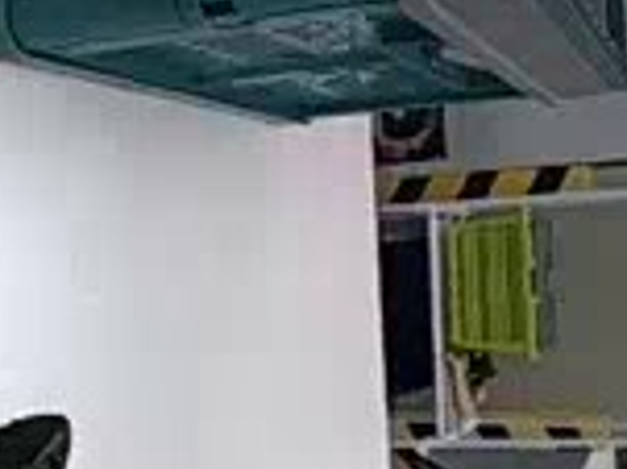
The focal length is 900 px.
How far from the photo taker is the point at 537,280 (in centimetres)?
208.4

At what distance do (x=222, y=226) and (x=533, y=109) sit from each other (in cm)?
190.0

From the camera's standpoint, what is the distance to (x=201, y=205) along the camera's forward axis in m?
0.565

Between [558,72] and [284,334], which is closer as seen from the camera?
[558,72]

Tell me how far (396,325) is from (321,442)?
4.926ft

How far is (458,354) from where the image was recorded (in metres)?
2.117

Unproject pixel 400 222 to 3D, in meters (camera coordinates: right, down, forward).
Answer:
(0.216, -0.032, 2.189)

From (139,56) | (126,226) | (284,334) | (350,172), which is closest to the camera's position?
(139,56)

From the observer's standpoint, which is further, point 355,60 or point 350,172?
point 350,172

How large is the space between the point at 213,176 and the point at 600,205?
1.848 m

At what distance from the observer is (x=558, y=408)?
2287 mm

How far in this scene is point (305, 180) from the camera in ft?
2.289

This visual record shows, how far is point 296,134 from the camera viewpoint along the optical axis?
687 millimetres

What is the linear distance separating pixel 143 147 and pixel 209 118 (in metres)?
0.075

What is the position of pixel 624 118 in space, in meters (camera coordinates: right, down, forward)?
(0.805, -0.300, 2.240)

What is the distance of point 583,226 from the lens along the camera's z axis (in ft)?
7.435

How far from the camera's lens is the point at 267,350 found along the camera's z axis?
24.78 inches

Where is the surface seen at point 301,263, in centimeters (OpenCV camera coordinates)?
(-0.7, 2.1, 68.6)

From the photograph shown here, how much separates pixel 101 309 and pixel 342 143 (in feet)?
1.121

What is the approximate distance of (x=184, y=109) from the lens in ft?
1.807

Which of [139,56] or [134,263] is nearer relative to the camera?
[139,56]

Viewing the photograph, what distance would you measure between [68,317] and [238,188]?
7.08 inches

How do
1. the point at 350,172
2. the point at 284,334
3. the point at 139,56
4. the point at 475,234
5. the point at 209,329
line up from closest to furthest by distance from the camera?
the point at 139,56 → the point at 209,329 → the point at 284,334 → the point at 350,172 → the point at 475,234
